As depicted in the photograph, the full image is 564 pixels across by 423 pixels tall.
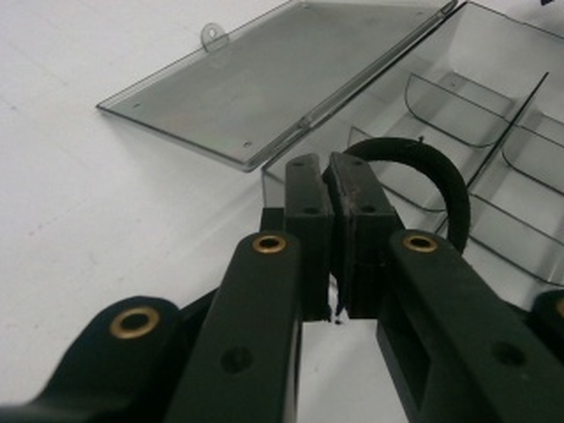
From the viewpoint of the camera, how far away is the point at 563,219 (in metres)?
0.181

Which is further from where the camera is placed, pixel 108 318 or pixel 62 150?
pixel 62 150

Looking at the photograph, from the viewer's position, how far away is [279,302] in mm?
62

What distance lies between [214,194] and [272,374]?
0.143 m

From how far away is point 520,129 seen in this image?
0.718 ft

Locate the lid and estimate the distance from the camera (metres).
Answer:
[282, 80], 0.241 metres

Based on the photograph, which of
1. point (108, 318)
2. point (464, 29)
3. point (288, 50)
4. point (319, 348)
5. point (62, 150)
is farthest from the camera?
point (288, 50)

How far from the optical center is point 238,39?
0.873 feet

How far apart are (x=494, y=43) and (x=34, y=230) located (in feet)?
0.868

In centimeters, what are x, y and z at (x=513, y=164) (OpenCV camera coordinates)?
(12.7, -2.6, 20.2)

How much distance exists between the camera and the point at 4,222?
0.174 metres

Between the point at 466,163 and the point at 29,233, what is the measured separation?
0.215 meters

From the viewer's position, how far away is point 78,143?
20.4 cm

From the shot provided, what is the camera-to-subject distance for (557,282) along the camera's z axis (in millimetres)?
162

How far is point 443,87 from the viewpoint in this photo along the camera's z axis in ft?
0.794

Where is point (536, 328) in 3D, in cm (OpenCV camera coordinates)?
(4.1, 1.9, 6.0)

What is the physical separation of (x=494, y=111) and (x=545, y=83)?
31 millimetres

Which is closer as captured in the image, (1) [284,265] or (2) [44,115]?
(1) [284,265]

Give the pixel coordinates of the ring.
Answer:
(434, 168)
